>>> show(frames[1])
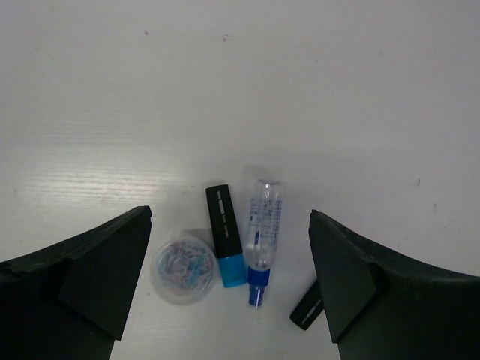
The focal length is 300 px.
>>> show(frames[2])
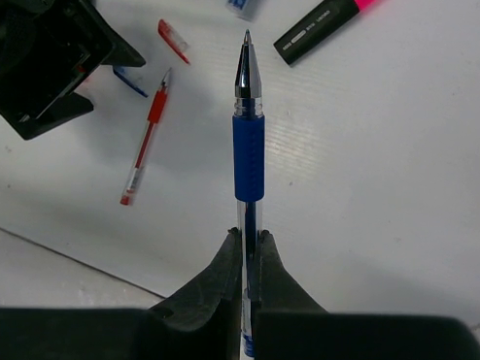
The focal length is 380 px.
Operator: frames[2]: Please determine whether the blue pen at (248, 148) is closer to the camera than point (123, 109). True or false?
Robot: True
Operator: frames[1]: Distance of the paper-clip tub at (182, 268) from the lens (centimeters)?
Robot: 26.6 cm
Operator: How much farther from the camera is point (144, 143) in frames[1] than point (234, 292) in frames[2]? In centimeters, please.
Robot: 21.5 cm
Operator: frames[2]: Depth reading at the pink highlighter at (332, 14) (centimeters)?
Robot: 31.2 cm
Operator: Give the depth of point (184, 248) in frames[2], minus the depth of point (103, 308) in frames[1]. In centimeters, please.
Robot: 25.8 cm
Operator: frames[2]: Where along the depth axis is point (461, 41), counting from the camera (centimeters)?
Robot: 29.5 cm
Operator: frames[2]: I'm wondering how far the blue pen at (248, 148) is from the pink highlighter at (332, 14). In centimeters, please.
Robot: 23.9 cm
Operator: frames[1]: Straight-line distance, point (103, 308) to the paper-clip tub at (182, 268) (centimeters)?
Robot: 17.0 cm
